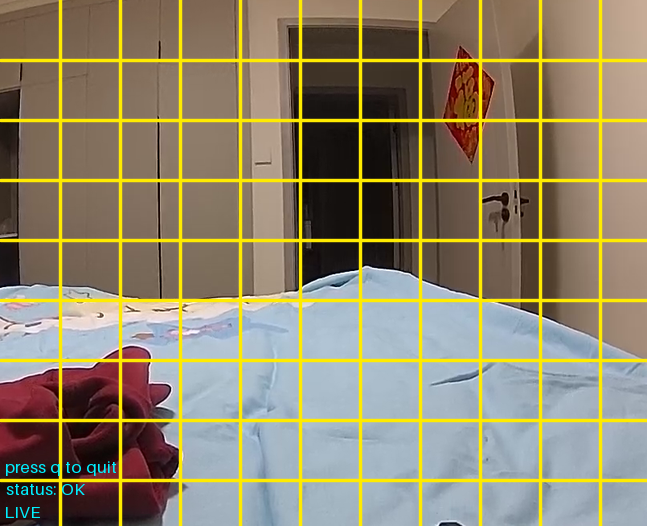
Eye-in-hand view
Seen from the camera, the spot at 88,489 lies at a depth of 0.25 metres.
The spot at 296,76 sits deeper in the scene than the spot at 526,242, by 1.16 metres.
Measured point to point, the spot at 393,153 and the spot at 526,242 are 1.73 metres apart.
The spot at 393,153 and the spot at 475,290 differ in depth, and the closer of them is the spot at 475,290.
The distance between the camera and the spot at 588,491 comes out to 0.29 metres.
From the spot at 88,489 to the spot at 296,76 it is 4.01 metres.
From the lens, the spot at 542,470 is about 0.32 metres away.
